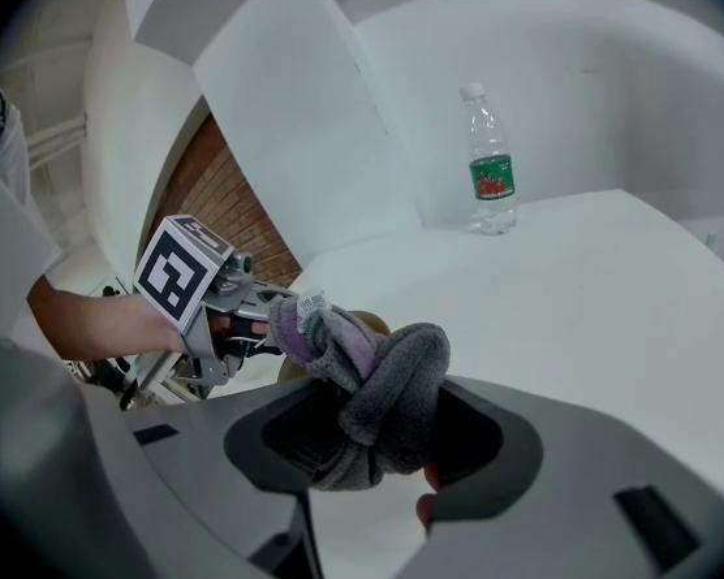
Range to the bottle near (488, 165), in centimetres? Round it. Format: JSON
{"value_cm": 20}

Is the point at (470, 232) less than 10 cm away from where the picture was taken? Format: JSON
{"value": false}

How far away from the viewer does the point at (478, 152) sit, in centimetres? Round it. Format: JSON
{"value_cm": 21}

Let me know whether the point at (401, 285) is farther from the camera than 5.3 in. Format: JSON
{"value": true}

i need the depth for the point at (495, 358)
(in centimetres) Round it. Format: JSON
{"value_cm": 15}

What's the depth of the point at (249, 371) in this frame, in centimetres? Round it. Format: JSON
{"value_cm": 30}

